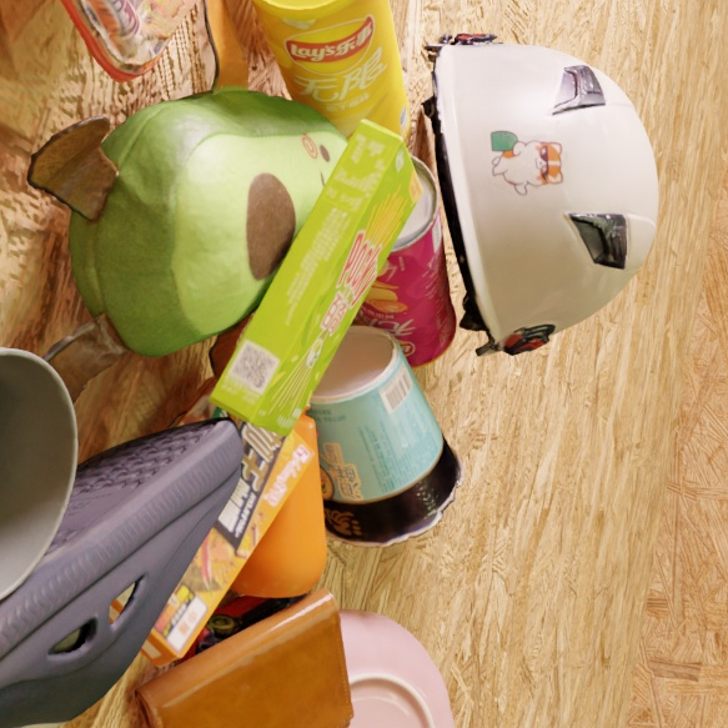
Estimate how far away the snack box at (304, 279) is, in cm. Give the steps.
Edge pixels: (401, 138), (244, 421)
Physical size across the view: about 16.5 cm
Size in the image = sqrt((401 - 244)^2 + (421 - 138)^2) = 324 px
Focal length: about 1150 px
Distance = focal length * physical size / size in the image = 1150 * 16.5 / 324 = 58.6 cm
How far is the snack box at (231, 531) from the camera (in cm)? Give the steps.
Edge pixels: (295, 428), (152, 659)
Physical size across the view: about 14.4 cm
Size in the image = sqrt((295 - 152)^2 + (659 - 428)^2) = 272 px
Distance = focal length * physical size / size in the image = 1150 * 14.4 / 272 = 60.9 cm
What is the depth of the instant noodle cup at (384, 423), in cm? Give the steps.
Edge pixels: (362, 325), (394, 543)
Physical size across the view: about 14.8 cm
Size in the image = sqrt((394 - 362)^2 + (543 - 325)^2) = 220 px
Distance = focal length * physical size / size in the image = 1150 * 14.8 / 220 = 77.4 cm
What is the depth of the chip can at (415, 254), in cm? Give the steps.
Edge pixels: (419, 160), (360, 325)
Physical size across the view: about 11.6 cm
Size in the image = sqrt((419 - 360)^2 + (325 - 160)^2) = 175 px
Distance = focal length * physical size / size in the image = 1150 * 11.6 / 175 = 76.2 cm
